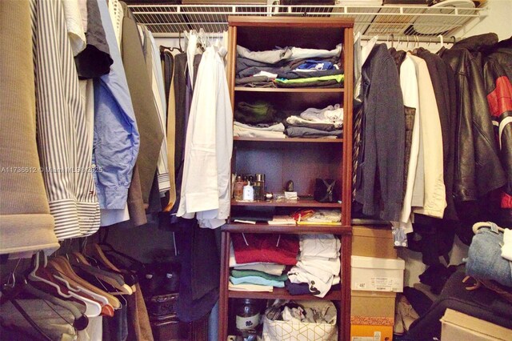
1. Can you tell how much farther the camera is from the white storage box @ x=377, y=274 than from the wooden hanger @ x=81, y=281?
35 cm
2. quick q: the brown shipping box @ x=373, y=242 farther from cam than the point at x=146, y=248?
no
3. Could you estimate how far the point at x=56, y=110 is from the camera?
91 cm
4. Distance from the wooden hanger @ x=81, y=281 to the brown shipping box @ x=373, y=242?
149 cm
